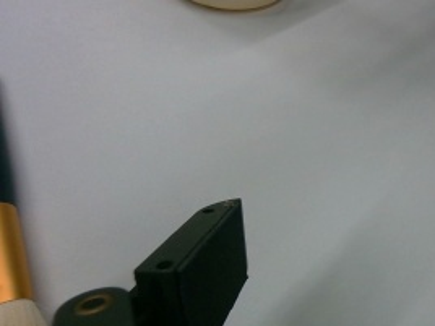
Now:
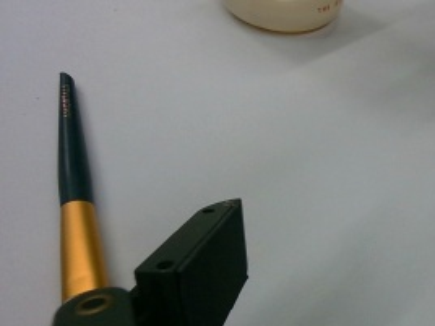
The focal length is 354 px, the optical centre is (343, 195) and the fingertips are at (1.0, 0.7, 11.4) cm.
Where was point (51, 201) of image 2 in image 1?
out of view
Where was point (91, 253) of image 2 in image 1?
[11, 260]
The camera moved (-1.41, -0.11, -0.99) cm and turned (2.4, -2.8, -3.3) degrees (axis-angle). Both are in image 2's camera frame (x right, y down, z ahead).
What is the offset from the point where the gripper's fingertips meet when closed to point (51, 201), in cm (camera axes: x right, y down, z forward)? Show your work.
In image 1: out of view, so can't triangulate
Depth by eye ≈ 16.3 cm
Right of the camera ≈ -13.7 cm
Down from the camera ≈ 0.3 cm
From the fingertips = (right, down, depth) − fingertips = (-13.7, 0.3, 16.3) − (1.0, 0.7, 11.4) = (-14.7, -0.4, 4.9) cm
Between the fingers? no
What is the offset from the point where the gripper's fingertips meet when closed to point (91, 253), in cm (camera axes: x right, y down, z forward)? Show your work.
In image 1: (11, 260)
Lens distortion: small
Without the rotation = (11, 260) rotated by (-2.4, 2.8, 3.3) degrees = (36, 254)
Shift in x = 36 − 91 = -55 px
Pixels from centre = 36 − 343 = -307 px
Depth = (focal length × move right − pixels from centre × move ahead) / shift = (354 × (-1.41) − (-307) × (-0.99)) / (-55) = (-499.14 − 303.93) / (-55) = -803.07 / (-55) = 14.6 cm
Right of the camera ≈ -10.5 cm
Down from the camera ≈ 2.5 cm
From the fingertips = (right, down, depth) − fingertips = (-10.5, 2.5, 14.6) − (1.0, 0.7, 11.4) = (-11.5, 1.8, 3.2) cm
Between the fingers? no
